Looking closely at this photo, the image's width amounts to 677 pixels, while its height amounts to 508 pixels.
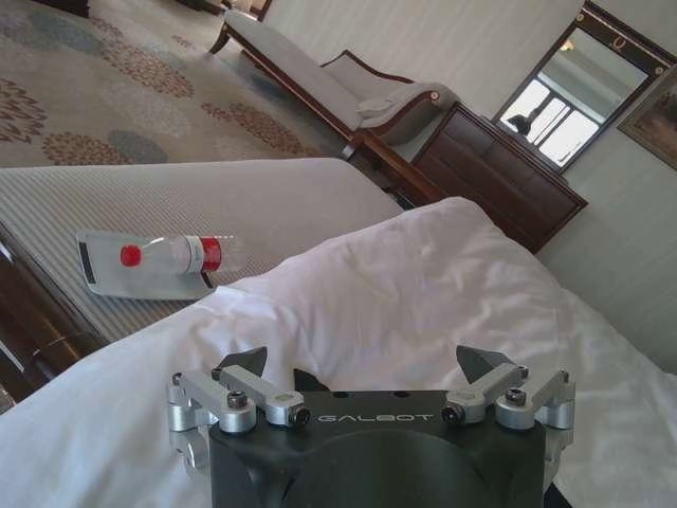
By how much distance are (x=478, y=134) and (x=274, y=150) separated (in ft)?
4.818

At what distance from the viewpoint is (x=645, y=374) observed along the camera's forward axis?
1.315 metres

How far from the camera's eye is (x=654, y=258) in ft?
10.157

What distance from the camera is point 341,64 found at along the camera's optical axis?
364.1 cm

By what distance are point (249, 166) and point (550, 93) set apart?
284.4 centimetres

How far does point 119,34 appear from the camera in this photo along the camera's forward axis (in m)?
2.567

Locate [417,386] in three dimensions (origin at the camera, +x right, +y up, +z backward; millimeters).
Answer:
(102, -170, -557)

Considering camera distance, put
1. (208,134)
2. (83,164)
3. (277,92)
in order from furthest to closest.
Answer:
1. (277,92)
2. (208,134)
3. (83,164)

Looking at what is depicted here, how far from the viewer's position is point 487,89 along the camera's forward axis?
3303 mm

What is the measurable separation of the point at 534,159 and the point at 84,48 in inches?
110.50

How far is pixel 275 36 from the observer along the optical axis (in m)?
3.591

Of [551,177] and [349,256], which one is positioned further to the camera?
[551,177]

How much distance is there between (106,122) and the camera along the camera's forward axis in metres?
1.762

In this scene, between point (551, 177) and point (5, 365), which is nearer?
point (5, 365)

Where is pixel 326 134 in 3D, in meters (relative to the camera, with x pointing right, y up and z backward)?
(-0.124, 1.049, -3.505)

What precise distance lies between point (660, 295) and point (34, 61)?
13.564 feet

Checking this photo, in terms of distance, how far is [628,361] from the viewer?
4.174ft

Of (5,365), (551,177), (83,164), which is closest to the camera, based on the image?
(5,365)

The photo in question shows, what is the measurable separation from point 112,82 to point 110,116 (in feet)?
1.246

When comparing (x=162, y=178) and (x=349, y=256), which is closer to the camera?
(x=349, y=256)

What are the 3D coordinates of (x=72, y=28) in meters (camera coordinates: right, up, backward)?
(-1.473, 1.270, -2.263)

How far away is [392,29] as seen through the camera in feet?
11.491

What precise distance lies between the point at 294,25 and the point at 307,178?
3135 mm
